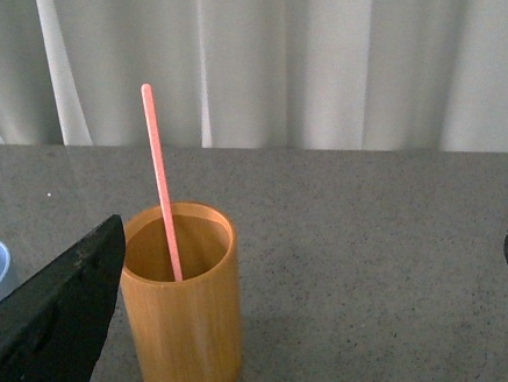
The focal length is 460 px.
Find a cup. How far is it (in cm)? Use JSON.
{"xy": [186, 323], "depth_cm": 29.3}
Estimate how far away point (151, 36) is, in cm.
61.5
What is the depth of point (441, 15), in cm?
56.5
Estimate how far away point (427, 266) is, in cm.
45.7
